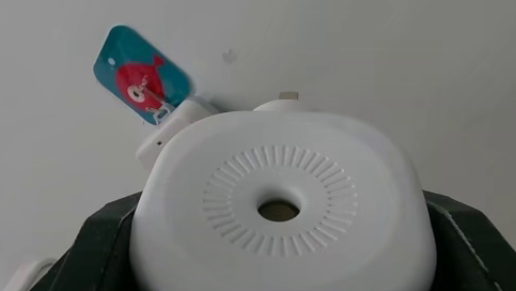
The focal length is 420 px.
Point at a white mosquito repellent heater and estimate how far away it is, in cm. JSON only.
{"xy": [283, 255], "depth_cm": 7.3}
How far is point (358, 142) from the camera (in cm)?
9.1
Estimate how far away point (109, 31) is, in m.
0.337
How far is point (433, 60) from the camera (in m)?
0.251
